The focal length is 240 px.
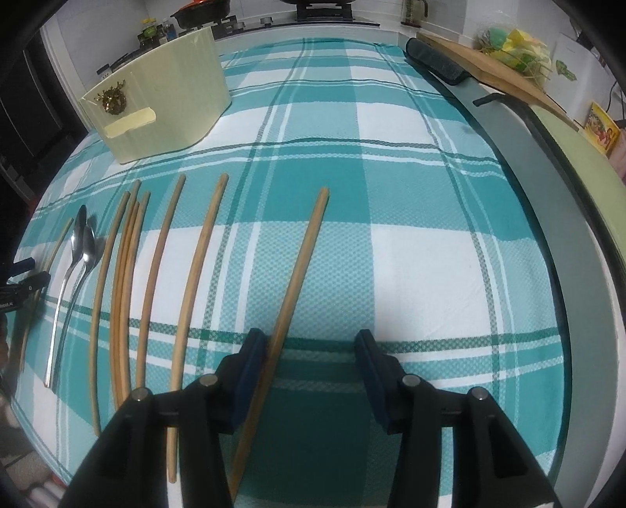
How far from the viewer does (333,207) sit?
0.523ft

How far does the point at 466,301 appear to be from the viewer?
123mm

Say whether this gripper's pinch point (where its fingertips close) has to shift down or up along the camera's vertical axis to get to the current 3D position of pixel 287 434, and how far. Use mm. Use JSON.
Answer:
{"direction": "down", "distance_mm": 48}

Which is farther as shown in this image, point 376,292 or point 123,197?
point 123,197

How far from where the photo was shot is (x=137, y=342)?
0.422 feet

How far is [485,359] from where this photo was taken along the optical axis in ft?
0.349

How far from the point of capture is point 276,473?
0.092m

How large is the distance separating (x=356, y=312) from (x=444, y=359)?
0.058m

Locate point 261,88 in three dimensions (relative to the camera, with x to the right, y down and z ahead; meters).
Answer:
(-0.068, -0.260, 0.266)

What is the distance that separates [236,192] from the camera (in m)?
0.175

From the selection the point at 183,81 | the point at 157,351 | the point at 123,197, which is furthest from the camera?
the point at 123,197

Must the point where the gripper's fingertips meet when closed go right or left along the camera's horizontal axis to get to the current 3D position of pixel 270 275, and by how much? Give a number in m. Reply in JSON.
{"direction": "left", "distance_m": 0.024}

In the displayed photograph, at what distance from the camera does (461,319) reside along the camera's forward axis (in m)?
0.119

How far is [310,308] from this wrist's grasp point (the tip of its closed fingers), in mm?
16

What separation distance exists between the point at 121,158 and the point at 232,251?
0.250 m

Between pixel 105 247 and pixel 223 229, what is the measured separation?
136 mm

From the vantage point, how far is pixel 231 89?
279mm

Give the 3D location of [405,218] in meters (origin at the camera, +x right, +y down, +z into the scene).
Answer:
(0.065, -0.035, 0.152)

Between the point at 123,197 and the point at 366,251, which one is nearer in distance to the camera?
the point at 366,251

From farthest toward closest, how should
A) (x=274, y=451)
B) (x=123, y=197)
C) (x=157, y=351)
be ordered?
(x=123, y=197) → (x=157, y=351) → (x=274, y=451)

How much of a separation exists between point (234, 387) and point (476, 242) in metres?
0.170

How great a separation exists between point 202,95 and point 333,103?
14.9 centimetres

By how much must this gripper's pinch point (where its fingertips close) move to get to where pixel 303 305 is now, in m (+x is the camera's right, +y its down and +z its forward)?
(-0.004, -0.017, 0.003)

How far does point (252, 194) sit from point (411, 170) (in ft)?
0.422

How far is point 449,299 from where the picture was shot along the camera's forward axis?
0.125 metres

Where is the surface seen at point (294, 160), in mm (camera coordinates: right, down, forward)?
(-12, -92, 185)

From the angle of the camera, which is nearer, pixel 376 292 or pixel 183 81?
pixel 376 292
